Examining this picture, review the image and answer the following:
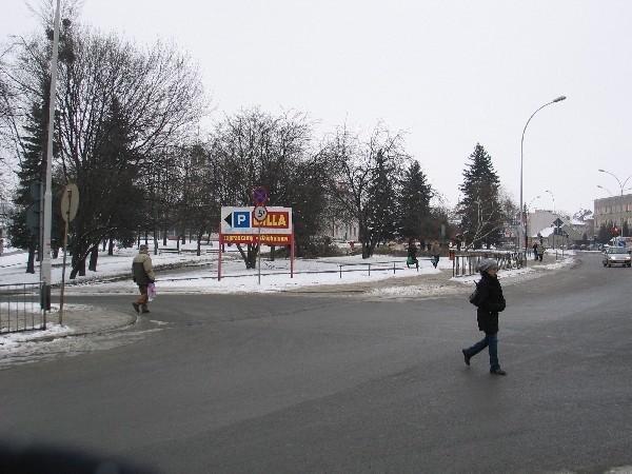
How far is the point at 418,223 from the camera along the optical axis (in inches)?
2196

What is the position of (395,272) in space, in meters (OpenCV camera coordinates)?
(4.17, 1.85, 30.84)

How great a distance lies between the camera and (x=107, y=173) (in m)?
29.2

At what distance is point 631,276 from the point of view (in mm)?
32406

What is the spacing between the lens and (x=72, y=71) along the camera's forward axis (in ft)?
96.5

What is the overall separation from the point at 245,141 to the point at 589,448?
35.0 m

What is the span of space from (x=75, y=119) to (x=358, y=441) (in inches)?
1185

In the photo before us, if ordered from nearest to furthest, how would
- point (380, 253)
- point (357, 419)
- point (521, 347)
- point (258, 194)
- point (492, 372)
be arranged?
point (357, 419)
point (492, 372)
point (521, 347)
point (258, 194)
point (380, 253)

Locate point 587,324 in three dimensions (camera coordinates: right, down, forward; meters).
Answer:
(6.06, 1.97, 13.16)

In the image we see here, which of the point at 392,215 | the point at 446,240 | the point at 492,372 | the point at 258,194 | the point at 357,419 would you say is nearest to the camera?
the point at 357,419

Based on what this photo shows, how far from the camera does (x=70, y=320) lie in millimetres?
13297

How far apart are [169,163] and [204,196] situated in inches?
195

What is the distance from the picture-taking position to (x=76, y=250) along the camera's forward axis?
32188mm

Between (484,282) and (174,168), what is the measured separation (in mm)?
25499

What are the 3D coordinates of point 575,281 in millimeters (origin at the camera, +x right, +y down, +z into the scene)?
(12609, 2174, 28578)

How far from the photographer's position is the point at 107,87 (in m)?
30.3

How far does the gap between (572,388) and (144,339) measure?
767cm

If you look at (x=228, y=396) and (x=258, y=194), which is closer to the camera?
(x=228, y=396)

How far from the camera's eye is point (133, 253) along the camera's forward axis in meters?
77.7

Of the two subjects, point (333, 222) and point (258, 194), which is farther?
point (333, 222)

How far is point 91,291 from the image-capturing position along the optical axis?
23.6m

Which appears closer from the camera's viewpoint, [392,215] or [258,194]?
[258,194]

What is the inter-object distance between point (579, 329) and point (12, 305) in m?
13.4
